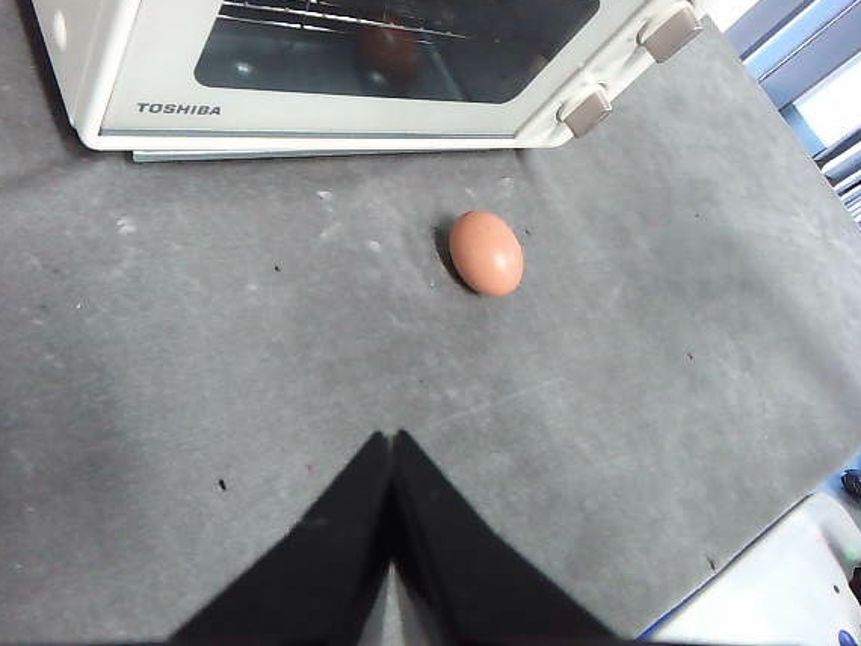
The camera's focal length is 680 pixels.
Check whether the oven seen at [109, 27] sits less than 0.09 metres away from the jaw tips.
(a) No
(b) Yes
(a)
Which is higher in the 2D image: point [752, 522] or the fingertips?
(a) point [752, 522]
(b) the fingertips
(b)
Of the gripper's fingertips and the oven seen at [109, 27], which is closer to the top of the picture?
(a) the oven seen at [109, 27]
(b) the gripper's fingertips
(a)
